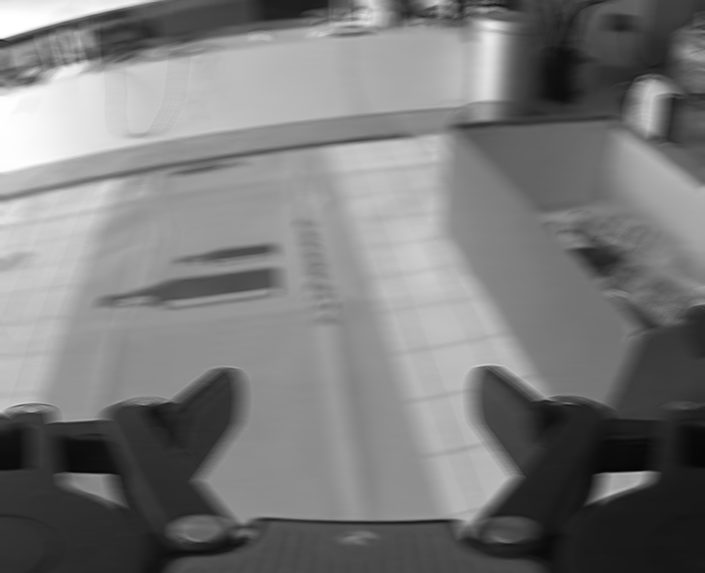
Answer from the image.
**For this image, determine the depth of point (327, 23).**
Roughly 71.4 inches

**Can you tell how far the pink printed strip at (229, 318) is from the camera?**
Roughly 17.1 inches

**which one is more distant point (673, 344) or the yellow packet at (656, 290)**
The yellow packet at (656, 290)

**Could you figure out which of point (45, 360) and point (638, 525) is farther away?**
Point (45, 360)

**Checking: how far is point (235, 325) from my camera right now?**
Roughly 16.8 inches

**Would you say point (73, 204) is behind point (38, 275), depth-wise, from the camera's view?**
Yes

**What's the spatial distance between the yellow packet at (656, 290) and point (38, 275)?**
Roughly 22.5 inches

